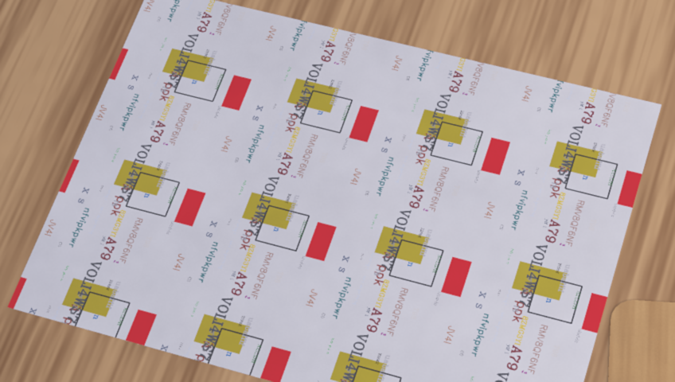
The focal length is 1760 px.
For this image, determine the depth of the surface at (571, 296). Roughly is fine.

35 inches

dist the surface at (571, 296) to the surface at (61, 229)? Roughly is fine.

11 inches

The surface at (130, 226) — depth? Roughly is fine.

37 inches

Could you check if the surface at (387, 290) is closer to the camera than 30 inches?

No

